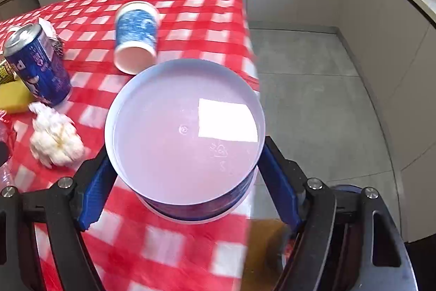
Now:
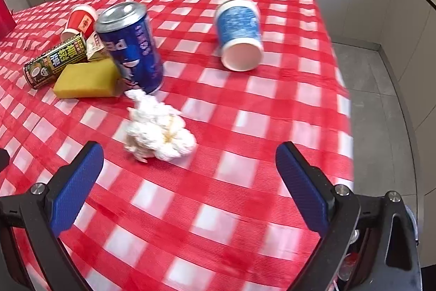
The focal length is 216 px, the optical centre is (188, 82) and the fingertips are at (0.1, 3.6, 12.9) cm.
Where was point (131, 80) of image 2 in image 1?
[38, 95]
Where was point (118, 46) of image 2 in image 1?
[19, 66]
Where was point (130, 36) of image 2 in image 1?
[27, 56]
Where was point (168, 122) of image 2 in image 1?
[59, 129]
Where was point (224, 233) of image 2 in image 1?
[109, 233]
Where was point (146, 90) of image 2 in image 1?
[53, 102]
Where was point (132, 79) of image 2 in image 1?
[40, 94]
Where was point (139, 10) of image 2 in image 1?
[34, 31]
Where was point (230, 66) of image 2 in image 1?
[125, 70]
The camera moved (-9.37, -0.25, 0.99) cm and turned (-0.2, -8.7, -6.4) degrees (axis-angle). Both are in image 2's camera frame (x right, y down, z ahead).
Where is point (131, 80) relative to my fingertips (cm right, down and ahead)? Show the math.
Match in image 1: (38, 95)
Lens distortion: too large to triangulate
Depth: about 25.5 cm
Right of the camera: about -7.0 cm
Down from the camera: about -0.2 cm
Offset = (right, down, depth) - fingertips = (-7.0, -0.2, 25.5) - (0.1, 3.6, 12.9) = (-7.1, -3.8, 12.6) cm
Would the fingertips close on that exact spot? no
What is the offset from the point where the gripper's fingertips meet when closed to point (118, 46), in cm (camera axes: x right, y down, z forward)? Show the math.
Match in image 1: (19, 66)
Lens distortion: too large to triangulate
Depth: about 22.0 cm
Right of the camera: about -7.4 cm
Down from the camera: about -3.8 cm
Offset = (right, down, depth) - fingertips = (-7.4, -3.8, 22.0) - (0.1, 3.6, 12.9) = (-7.5, -7.4, 9.1) cm
Would the fingertips close on that exact spot? no
